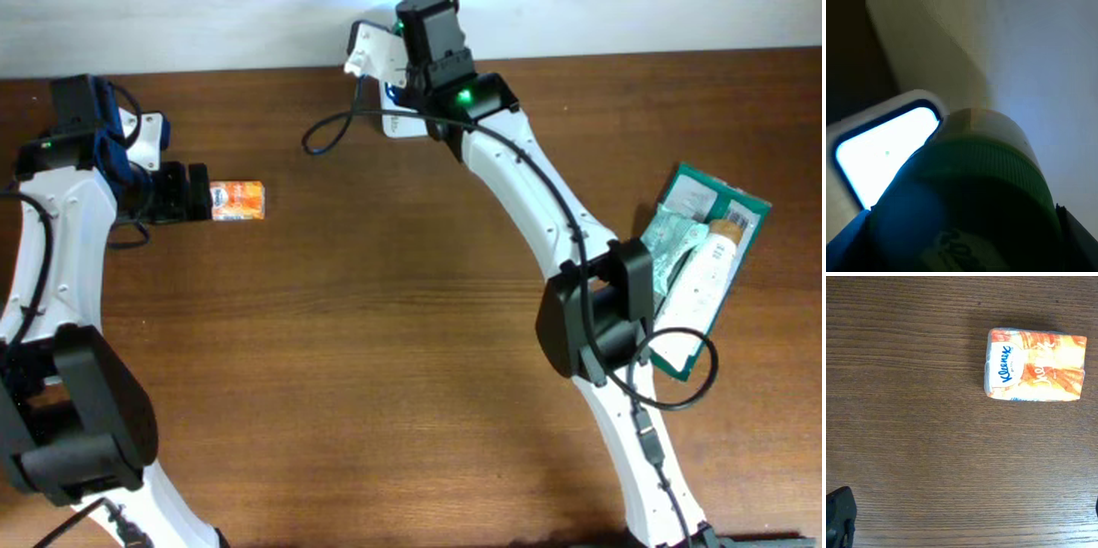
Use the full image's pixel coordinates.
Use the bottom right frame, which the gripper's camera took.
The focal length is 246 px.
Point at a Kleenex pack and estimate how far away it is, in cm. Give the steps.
Location: (1037, 366)
Opposite edges: (986, 362), (1084, 369)
Size in pixels = sqrt((1084 - 986)^2 + (369 - 362)^2) = 98 px
Actual size: about 7.7 cm
Depth = focal length * actual size / size in pixels = 246 * 7.7 / 98 = 19.3 cm
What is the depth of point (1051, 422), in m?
0.219
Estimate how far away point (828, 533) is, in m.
0.081
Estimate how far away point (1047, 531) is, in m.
0.228
